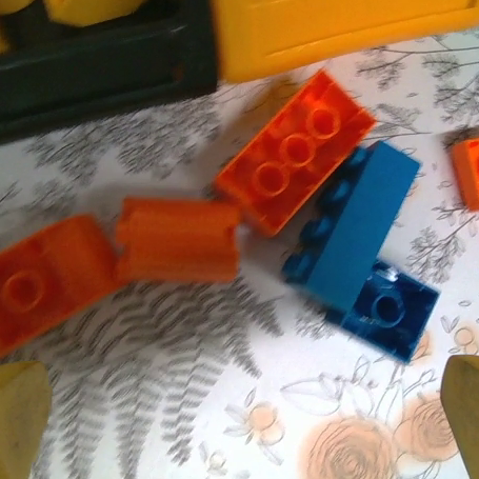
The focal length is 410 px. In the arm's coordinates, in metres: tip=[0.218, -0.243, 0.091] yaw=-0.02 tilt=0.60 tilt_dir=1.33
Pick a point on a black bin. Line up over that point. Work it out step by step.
Black bin: pixel (55, 79)
Spot straight below the gripper: (215, 334)
Gap right in the image ≈ -0.056 m
Gap up in the image ≈ 0.089 m
Image right, in the arm's axes = (cos(yaw), sin(yaw)) = (cos(-0.02), sin(-0.02)) = (1.000, -0.020)
Image up, in the arm's axes = (-sin(yaw), cos(yaw)) = (0.020, 1.000)
Move = gap right · image right + gap up · image up = -0.056 · (1.000, -0.020) + 0.089 · (0.020, 1.000) = (-0.054, 0.090) m
Target = tip + move = (0.218, -0.243) + (-0.054, 0.090) = (0.164, -0.153) m
Distance to move = √((-0.054)² + 0.090²) = 0.105 m
Lined up before moving (within 0.02 m)? 0.105 ≥ 0.02, so no
